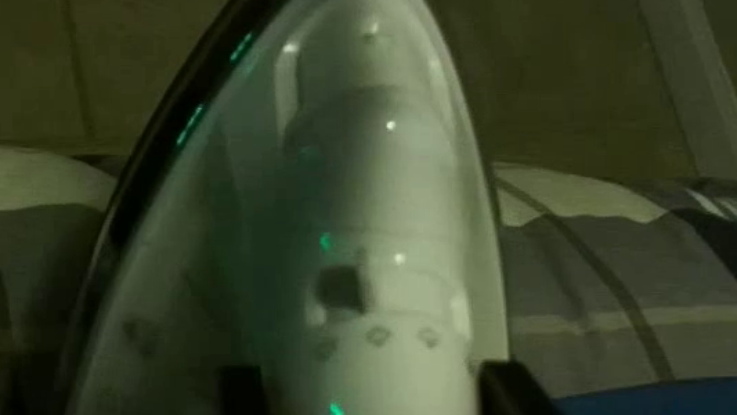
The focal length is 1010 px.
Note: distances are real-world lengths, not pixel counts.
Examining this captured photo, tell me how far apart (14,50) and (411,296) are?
42.71 inches

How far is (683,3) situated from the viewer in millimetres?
1709

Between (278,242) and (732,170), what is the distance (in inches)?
60.78

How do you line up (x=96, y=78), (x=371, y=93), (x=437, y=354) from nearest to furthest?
(x=437, y=354) → (x=371, y=93) → (x=96, y=78)

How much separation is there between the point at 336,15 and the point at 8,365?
0.196 m

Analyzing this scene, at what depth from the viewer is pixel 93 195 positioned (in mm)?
416

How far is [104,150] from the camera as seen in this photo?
1.158 metres

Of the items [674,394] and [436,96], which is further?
[674,394]

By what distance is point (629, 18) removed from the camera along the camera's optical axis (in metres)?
1.756

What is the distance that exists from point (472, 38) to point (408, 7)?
1396 mm

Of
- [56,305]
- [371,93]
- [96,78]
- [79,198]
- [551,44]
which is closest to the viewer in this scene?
[371,93]

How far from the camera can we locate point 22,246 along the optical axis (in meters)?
0.371

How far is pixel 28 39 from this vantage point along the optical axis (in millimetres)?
1170

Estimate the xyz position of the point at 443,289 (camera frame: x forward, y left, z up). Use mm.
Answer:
(176, -12, -14)

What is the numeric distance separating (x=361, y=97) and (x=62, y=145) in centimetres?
100.8

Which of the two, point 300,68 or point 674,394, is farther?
point 674,394

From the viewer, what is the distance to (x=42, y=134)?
112.7 cm

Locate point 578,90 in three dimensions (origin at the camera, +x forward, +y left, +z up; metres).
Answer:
(1.636, -0.309, 0.172)

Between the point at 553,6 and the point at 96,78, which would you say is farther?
the point at 553,6

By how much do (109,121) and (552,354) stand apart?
0.832 metres

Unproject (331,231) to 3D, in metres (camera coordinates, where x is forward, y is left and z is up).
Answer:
(0.180, 0.007, -0.004)

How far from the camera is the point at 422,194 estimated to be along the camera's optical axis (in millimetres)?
185

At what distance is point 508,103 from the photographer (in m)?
1.556
